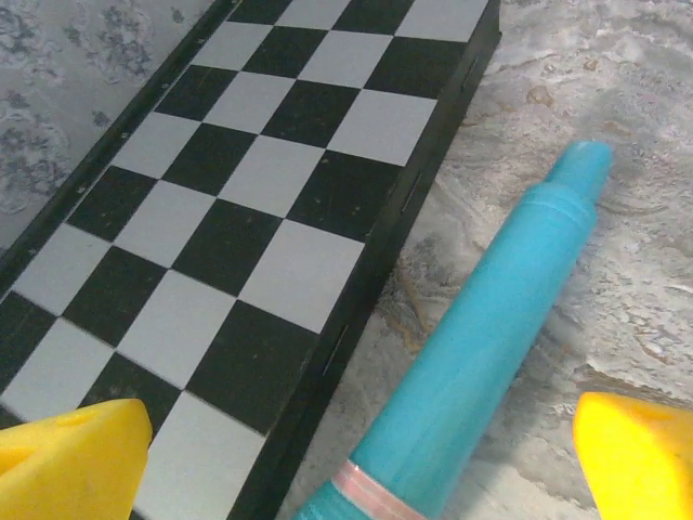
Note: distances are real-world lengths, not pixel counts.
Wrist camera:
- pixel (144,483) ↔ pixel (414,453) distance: 9.5 cm.
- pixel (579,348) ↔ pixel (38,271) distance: 25.3 cm.
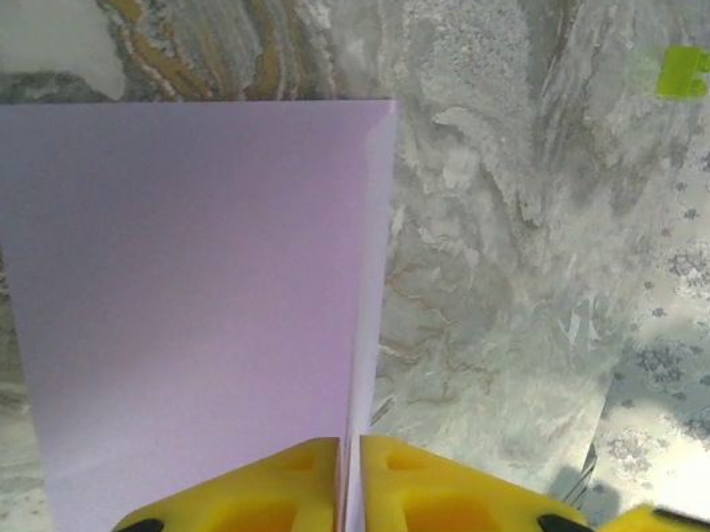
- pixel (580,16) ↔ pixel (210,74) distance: 19.2 cm.
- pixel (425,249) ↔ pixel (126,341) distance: 10.7 cm.
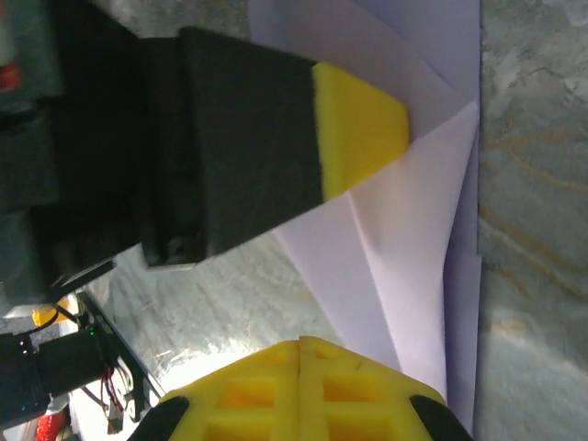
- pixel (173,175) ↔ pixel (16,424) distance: 39.8 cm.
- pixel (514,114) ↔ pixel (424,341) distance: 7.7 cm.
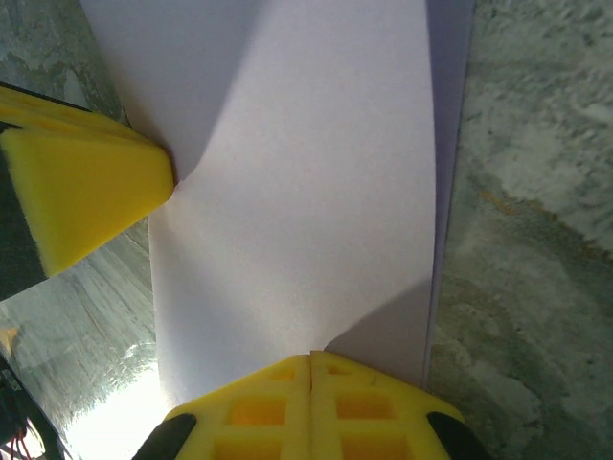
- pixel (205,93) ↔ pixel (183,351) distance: 9.3 cm.
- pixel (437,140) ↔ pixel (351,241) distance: 2.7 cm.
